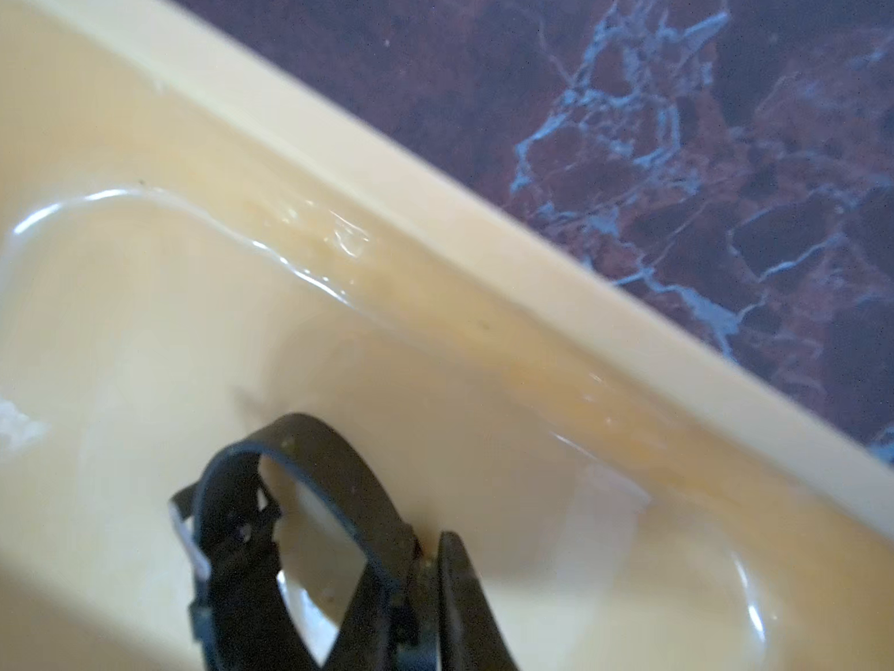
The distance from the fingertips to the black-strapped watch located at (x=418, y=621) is two centimetres.
